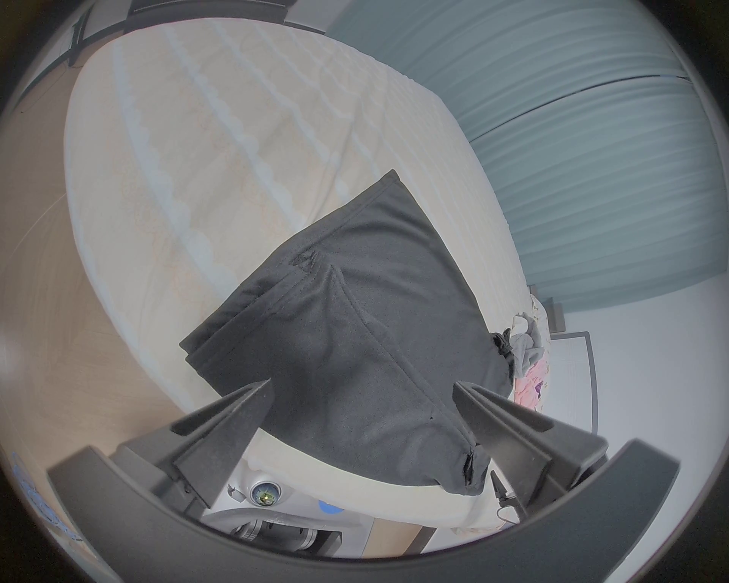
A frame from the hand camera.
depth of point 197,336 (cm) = 9.4
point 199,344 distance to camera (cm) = 9.4
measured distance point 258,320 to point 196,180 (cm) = 11.1
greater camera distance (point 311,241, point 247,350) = point 311,241
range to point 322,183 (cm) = 17.5
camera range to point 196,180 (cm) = 10.1
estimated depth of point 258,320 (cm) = 11.7
